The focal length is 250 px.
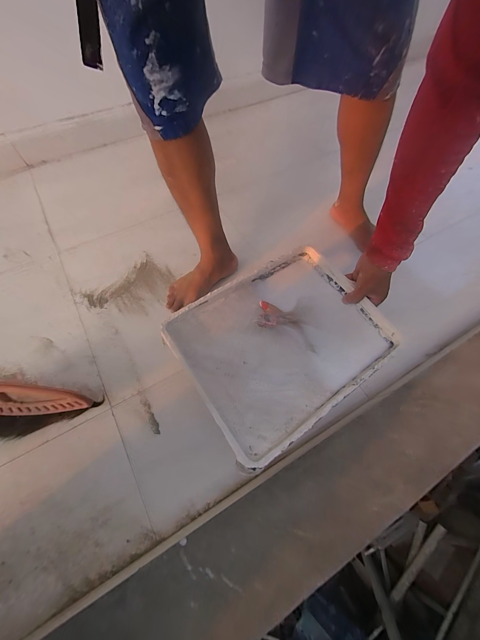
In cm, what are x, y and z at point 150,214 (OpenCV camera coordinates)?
(-28.8, -33.7, 81.6)

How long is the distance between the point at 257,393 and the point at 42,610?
1.602 ft

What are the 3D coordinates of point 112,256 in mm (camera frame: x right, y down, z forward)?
(-371, -184, 740)

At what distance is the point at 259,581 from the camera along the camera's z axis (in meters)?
0.354

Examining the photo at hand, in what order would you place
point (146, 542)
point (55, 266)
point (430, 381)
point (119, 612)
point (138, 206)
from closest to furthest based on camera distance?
point (119, 612), point (146, 542), point (430, 381), point (55, 266), point (138, 206)

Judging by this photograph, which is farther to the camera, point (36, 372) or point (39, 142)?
point (39, 142)

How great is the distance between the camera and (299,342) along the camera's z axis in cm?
47.1

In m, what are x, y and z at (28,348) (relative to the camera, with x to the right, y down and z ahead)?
(-0.501, 0.068, 0.603)

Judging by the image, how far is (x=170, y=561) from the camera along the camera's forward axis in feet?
1.187

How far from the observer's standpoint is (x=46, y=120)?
0.851m

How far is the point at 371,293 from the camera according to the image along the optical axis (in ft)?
1.565

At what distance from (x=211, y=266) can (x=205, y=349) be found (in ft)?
0.865

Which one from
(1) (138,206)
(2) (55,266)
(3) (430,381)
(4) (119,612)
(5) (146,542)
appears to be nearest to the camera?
(4) (119,612)

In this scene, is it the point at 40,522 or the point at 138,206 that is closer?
the point at 40,522

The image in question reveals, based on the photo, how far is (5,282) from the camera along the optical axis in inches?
27.30

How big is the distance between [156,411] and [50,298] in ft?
1.387

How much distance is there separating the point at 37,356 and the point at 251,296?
0.520 m

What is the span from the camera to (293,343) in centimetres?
47.0

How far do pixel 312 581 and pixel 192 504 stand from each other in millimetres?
226

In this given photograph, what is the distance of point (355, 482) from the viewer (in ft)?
1.358

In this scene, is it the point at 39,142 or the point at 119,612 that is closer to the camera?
the point at 119,612

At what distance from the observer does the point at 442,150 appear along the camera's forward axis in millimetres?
333

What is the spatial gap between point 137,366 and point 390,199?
0.593 metres
